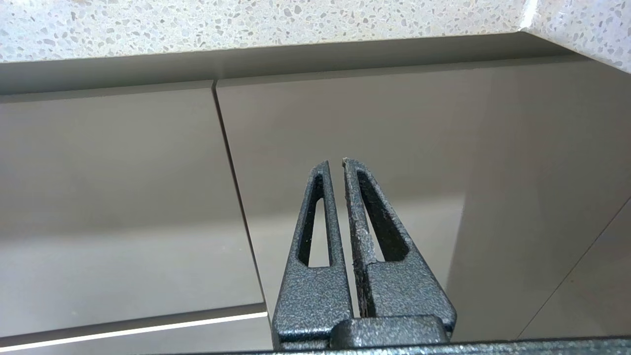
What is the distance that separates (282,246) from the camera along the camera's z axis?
36.6 cm

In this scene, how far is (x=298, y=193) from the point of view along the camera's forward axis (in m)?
0.32

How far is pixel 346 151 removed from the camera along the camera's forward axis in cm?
30.1

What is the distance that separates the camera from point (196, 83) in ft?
0.82

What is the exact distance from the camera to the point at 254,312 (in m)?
0.43
